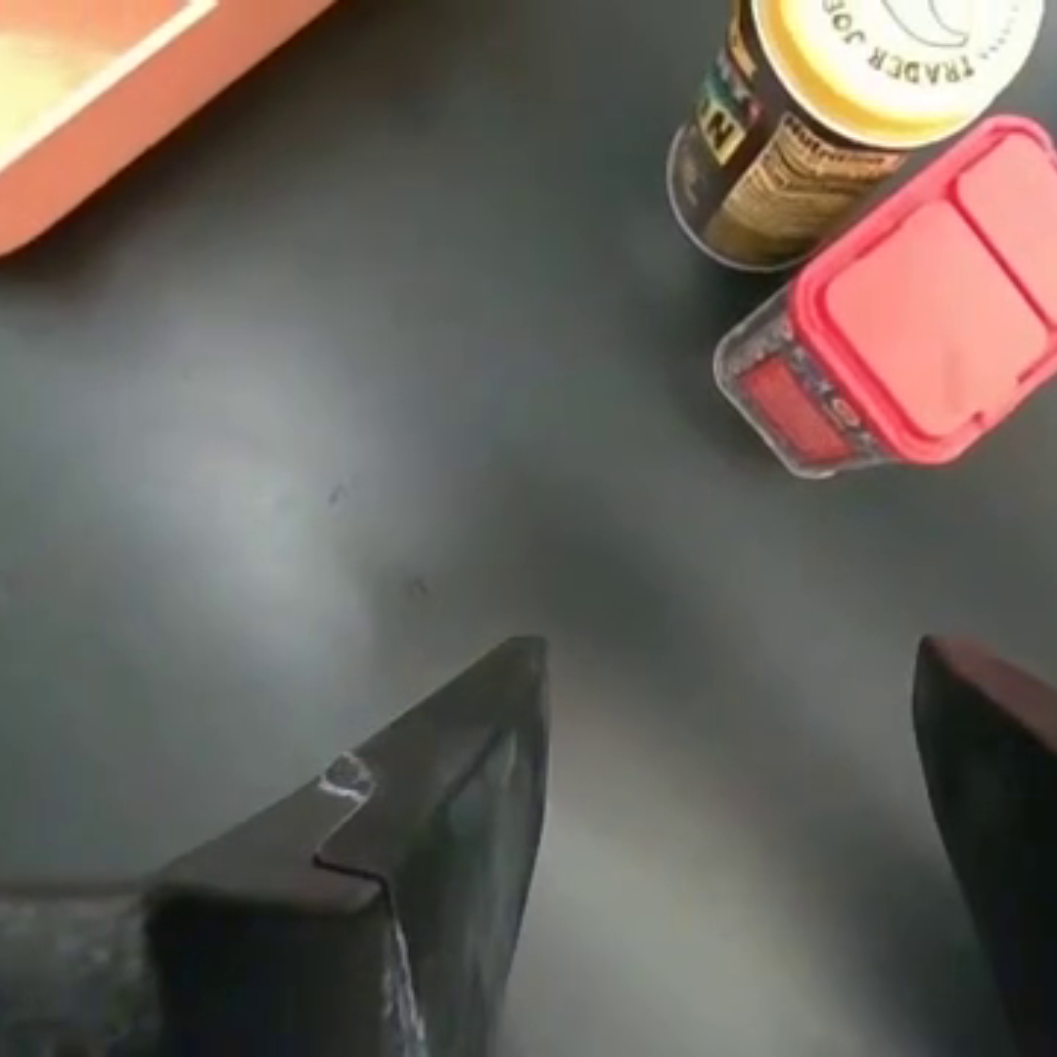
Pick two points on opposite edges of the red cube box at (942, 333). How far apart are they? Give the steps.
Real span ≈ 4.7 cm
Edges: (855, 226), (1009, 415)
Span in pixels = √((1009 − 855)² + (415 − 226)²) = 244 px
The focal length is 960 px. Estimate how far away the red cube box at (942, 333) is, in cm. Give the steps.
Depth = focal length × real span ÷ span in pixels = 960 × 4.7 ÷ 244 = 18.5 cm
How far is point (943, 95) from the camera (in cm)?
15.9
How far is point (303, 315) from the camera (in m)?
0.244
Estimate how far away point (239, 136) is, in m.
0.242
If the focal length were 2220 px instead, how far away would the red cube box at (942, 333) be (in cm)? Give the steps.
Depth = focal length × real span ÷ span in pixels = 2220 × 4.7 ÷ 244 = 42.8 cm
